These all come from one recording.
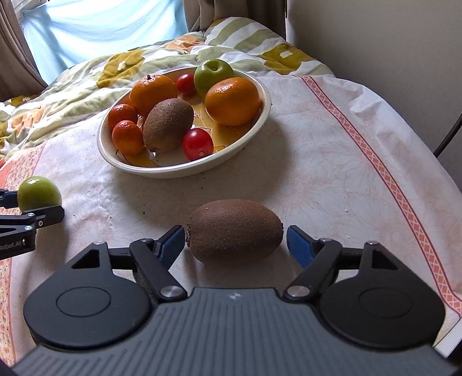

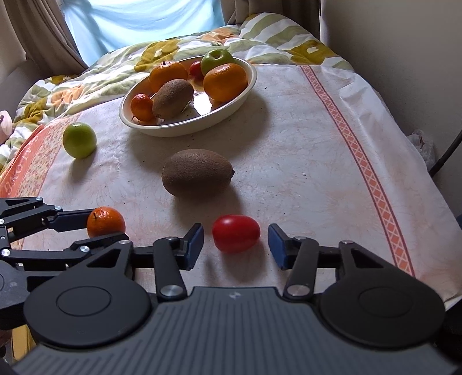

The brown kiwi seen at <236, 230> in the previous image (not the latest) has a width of 4 cm.
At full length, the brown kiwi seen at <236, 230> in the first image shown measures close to 6 cm.
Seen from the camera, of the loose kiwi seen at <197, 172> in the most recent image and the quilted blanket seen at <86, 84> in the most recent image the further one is the quilted blanket.
